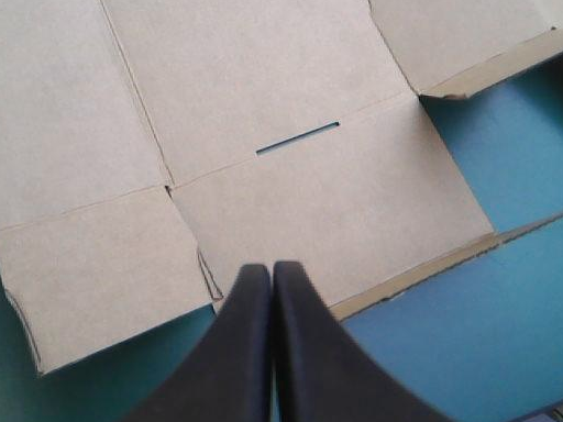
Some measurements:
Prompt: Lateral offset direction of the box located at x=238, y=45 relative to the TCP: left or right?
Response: Should be left.

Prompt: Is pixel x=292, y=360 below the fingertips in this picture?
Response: Yes.

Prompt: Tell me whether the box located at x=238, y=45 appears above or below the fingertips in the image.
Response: The box located at x=238, y=45 appears above the fingertips in the image.

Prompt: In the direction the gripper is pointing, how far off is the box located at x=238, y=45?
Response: Around 255 millimetres forward.

